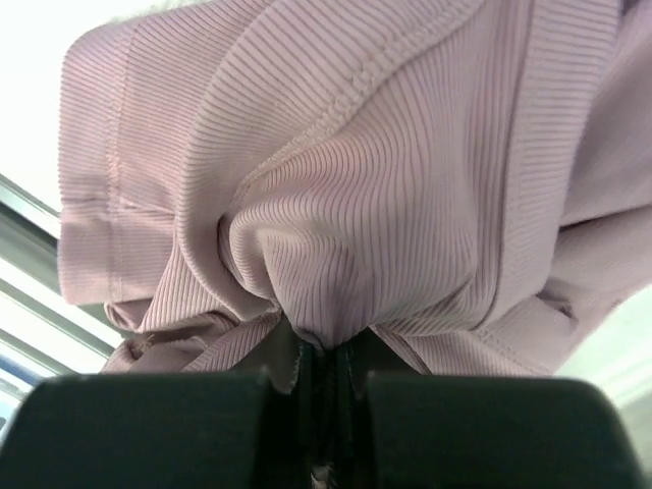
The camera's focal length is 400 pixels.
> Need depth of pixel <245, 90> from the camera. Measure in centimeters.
9.2
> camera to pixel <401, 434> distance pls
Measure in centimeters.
3.6
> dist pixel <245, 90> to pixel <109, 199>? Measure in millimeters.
70
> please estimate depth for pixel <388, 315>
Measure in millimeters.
103
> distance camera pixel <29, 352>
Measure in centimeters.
19.8
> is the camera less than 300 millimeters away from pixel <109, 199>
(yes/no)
yes
